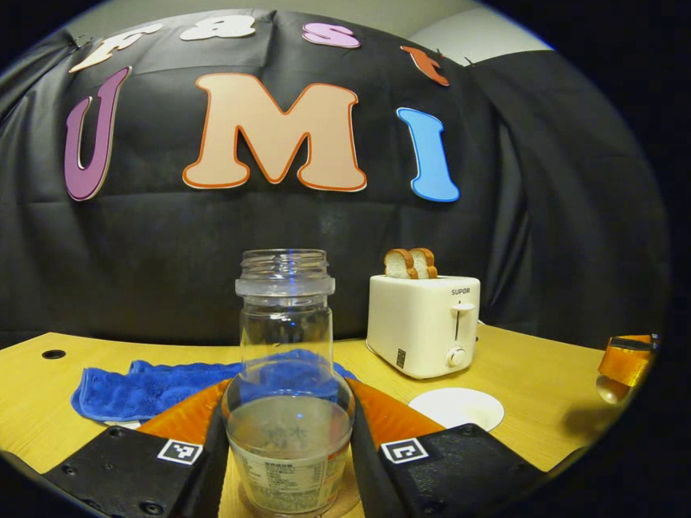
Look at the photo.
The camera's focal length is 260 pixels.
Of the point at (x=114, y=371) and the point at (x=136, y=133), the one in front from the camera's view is the point at (x=114, y=371).
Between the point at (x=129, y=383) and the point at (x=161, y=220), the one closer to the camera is the point at (x=129, y=383).
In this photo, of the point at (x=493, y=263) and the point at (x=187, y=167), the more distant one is the point at (x=493, y=263).
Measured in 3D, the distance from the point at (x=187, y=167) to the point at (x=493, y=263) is 899 mm.
